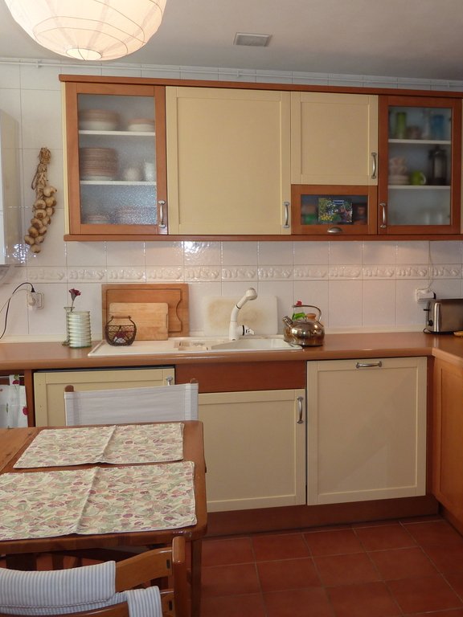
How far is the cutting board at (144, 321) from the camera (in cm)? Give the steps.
Edges: (108, 314), (168, 314)
Physical span ≈ 31.6 cm
Span in pixels = 168 - 108 = 60 px
Focal length ≈ 590 px
Distance from the camera = focal length * physical span / span in pixels = 590 * 31.6 / 60 = 310.7 cm
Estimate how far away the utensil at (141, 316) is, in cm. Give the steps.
Edges: (107, 314), (168, 314)
Physical span ≈ 31.8 cm
Span in pixels = 168 - 107 = 61 px
Distance from the camera = focal length * physical span / span in pixels = 590 * 31.8 / 61 = 307.6 cm
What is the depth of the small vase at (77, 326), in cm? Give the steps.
Edges: (78, 310), (79, 347)
Physical span ≈ 18.1 cm
Span in pixels = sqrt((79 - 78)^2 + (347 - 310)^2) = 37 px
Distance from the camera = focal length * physical span / span in pixels = 590 * 18.1 / 37 = 288.6 cm
